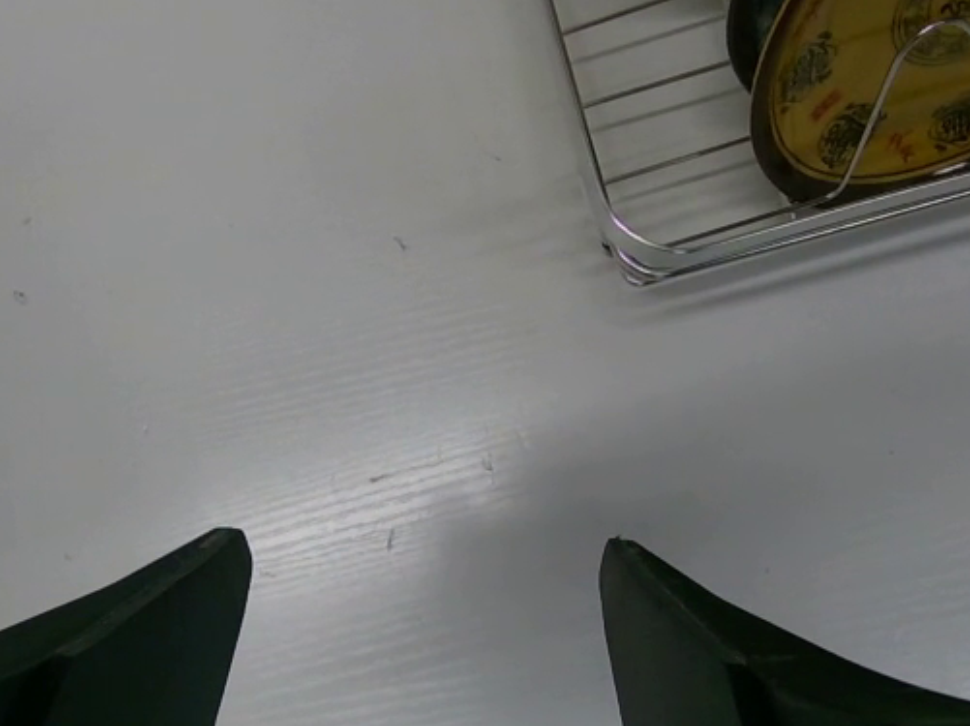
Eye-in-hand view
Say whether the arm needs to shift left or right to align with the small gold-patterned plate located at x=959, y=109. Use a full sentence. The small gold-patterned plate located at x=959, y=109 lies to the gripper's right.
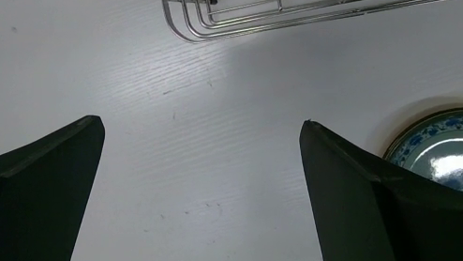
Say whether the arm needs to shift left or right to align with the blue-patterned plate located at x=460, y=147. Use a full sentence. The blue-patterned plate located at x=460, y=147 lies to the gripper's right.
